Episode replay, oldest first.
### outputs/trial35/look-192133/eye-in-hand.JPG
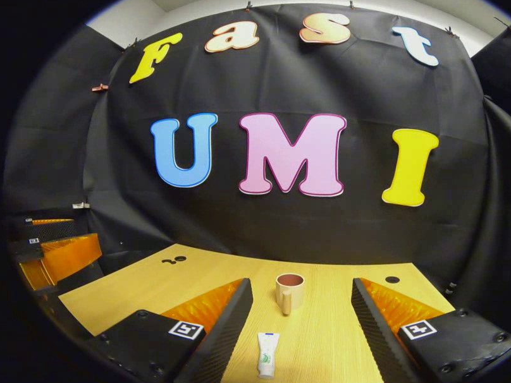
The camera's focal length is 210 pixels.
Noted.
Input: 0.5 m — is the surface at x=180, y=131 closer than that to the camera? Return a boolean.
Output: False
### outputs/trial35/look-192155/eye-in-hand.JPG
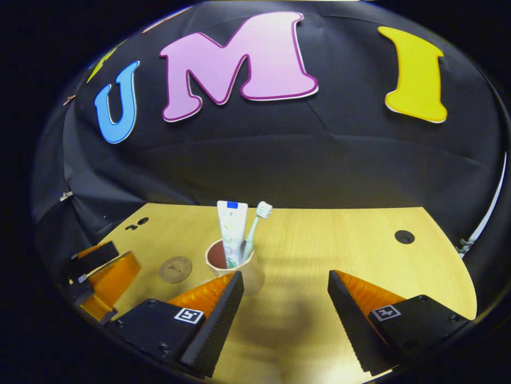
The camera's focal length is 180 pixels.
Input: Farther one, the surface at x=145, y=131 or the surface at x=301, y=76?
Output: The surface at x=145, y=131.
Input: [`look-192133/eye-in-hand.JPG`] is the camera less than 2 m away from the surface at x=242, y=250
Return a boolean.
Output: True
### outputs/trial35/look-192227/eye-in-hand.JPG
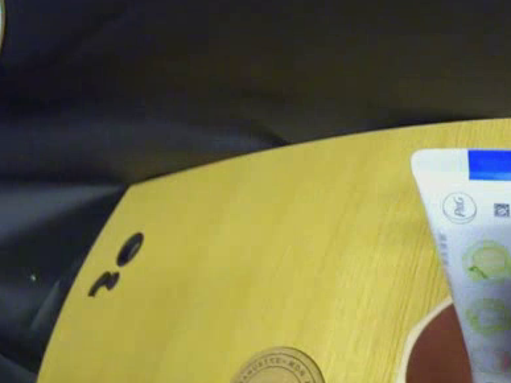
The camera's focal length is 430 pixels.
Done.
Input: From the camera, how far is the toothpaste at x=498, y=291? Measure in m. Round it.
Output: Roughly 0.12 m.
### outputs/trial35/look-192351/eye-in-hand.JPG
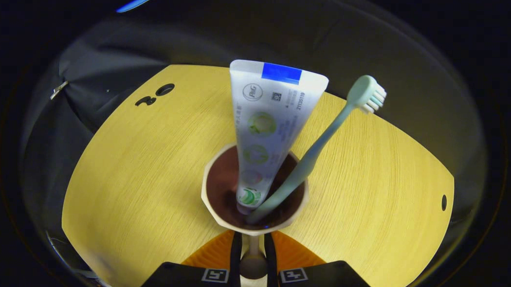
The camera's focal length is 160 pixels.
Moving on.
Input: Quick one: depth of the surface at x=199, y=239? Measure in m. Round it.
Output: Roughly 0.17 m.
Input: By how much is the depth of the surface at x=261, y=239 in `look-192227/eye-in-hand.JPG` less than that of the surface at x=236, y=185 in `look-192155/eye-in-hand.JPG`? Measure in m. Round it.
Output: 0.07 m.
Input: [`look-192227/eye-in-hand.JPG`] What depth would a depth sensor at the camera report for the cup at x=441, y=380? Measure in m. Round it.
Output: Roughly 0.15 m.
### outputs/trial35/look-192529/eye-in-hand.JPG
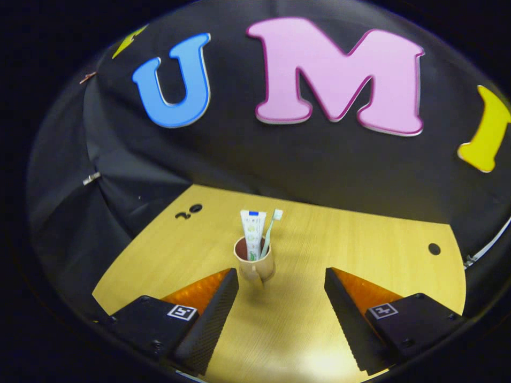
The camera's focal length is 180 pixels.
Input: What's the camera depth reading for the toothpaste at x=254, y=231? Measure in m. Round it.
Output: Roughly 0.32 m.
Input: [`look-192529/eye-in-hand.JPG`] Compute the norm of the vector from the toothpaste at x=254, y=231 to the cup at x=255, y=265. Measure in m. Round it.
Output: Roughly 0.08 m.
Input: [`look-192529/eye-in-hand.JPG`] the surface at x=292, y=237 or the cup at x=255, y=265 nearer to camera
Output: The cup at x=255, y=265.
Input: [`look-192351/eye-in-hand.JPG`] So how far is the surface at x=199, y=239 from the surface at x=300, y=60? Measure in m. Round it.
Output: Roughly 0.39 m.
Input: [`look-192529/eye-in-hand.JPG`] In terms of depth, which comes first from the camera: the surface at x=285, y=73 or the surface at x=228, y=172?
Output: The surface at x=285, y=73.
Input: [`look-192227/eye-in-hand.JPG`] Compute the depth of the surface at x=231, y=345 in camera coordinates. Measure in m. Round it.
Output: Roughly 0.34 m.
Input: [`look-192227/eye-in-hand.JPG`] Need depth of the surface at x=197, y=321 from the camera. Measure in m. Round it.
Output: Roughly 0.38 m.
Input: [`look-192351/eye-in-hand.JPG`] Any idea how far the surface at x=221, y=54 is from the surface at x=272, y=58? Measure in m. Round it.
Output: Roughly 0.13 m.
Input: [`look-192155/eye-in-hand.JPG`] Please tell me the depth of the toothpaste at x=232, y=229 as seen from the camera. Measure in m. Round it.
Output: Roughly 0.25 m.
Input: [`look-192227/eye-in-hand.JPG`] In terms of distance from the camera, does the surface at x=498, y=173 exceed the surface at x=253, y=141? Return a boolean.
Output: False
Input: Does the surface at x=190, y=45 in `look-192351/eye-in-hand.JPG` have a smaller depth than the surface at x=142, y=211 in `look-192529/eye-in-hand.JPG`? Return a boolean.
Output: True
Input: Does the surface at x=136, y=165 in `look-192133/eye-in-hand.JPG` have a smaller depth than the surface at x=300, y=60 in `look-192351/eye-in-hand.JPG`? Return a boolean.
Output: False
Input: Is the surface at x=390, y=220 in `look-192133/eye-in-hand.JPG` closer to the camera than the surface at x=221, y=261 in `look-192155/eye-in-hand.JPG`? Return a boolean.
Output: False
